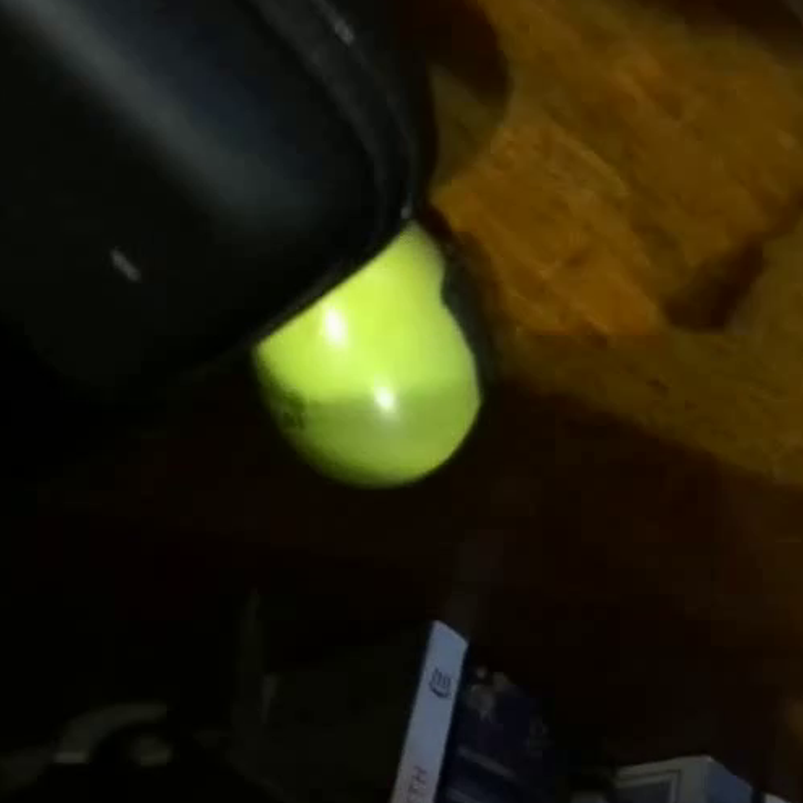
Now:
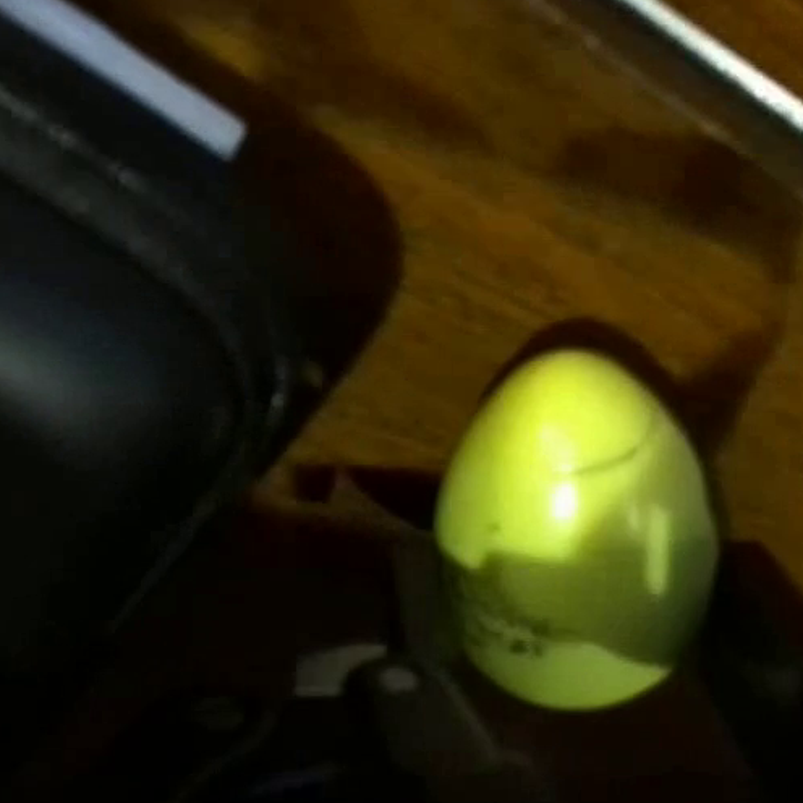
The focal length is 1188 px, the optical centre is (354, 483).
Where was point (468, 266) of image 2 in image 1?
[557, 106]
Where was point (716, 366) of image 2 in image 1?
[753, 244]
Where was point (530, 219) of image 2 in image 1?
[624, 74]
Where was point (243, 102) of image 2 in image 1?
out of view
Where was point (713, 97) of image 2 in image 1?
out of view
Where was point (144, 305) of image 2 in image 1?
[302, 83]
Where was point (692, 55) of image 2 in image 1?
out of view
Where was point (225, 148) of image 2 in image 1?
out of view
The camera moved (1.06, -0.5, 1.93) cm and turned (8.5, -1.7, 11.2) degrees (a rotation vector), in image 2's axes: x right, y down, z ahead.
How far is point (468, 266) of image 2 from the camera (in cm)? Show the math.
Same point in image 1: (557, 106)
Lens distortion: small
Without the rotation = (557, 106) rotated by (-8.5, 1.7, -11.2) degrees = (527, 256)
Shift in x = 527 − 468 = 59 px
Pixels from centre = 527 − 354 = 173 px
Depth = (focal length × move right − pixels from centre × move ahead) / shift = (1188 × 1.06 − 173 × 1.93) / 59 = (1259.28 − 333.89) / 59 = 925.39 / 59 = 15.7 cm
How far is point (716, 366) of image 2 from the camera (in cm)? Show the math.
Same point in image 1: (753, 244)
Lens distortion: small
Without the rotation = (753, 244) rotated by (-8.5, 1.7, -11.2) degrees = (746, 346)
Shift in x = 746 − 716 = 30 px
Pixels from centre = 746 − 354 = 392 px
Depth = (focal length × move right − pixels from centre × move ahead) / shift = (1188 × 1.06 − 392 × 1.93) / 30 = (1259.28 − 756.56) / 30 = 502.72 / 30 = 16.8 cm
